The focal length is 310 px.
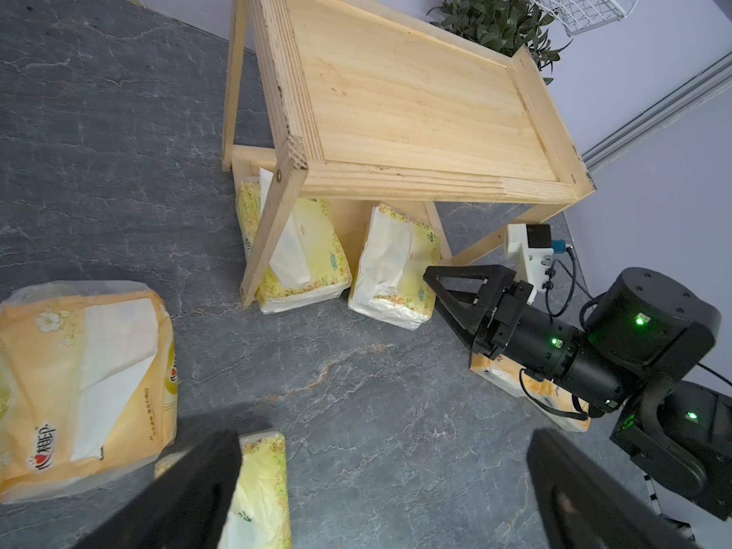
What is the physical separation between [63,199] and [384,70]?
1.058 ft

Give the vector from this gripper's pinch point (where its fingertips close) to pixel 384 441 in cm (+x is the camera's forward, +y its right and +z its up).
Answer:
(26.3, 1.8, -13.2)

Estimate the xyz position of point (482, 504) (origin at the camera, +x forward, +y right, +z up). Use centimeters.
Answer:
(38.6, 14.8, -27.1)

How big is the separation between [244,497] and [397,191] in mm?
250

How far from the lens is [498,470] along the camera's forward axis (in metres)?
0.412

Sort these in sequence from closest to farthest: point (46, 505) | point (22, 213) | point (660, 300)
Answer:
point (660, 300) → point (46, 505) → point (22, 213)

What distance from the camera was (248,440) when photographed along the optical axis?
26.7 cm

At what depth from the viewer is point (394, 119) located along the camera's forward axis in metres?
0.225

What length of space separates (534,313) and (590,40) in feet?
1.755

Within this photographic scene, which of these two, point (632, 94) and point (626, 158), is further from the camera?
point (626, 158)

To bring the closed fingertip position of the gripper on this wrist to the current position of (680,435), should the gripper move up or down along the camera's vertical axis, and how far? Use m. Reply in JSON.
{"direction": "down", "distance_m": 0.055}

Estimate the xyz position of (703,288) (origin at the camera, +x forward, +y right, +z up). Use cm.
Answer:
(55.6, 63.8, -2.5)

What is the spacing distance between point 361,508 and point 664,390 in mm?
291

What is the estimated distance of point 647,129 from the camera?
66.2 centimetres

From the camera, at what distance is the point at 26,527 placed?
0.232 meters

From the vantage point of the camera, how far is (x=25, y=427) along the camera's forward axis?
226 millimetres

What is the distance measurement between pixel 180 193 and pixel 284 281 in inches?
6.52

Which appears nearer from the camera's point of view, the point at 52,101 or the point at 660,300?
the point at 660,300

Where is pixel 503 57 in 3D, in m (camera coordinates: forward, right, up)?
(0.329, 0.151, 0.223)

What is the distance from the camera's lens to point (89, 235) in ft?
1.000

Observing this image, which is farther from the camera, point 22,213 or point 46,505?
point 22,213

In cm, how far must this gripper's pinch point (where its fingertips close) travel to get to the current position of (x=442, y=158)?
19.9

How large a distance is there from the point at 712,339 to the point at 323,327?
332mm

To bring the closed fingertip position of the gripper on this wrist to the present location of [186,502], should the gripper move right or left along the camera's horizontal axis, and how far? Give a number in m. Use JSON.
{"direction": "left", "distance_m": 0.046}

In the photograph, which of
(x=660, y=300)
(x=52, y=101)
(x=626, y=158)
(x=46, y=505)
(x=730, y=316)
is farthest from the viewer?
(x=626, y=158)

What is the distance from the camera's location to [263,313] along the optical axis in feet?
1.148

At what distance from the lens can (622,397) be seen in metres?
0.244
